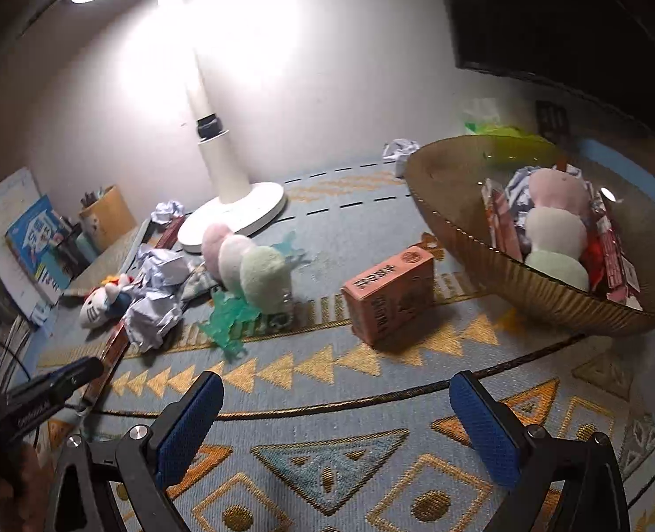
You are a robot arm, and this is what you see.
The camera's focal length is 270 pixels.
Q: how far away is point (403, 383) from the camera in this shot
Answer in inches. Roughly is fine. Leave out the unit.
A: 5
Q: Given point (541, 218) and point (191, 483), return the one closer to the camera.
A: point (191, 483)
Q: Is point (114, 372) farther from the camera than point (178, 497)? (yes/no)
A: yes
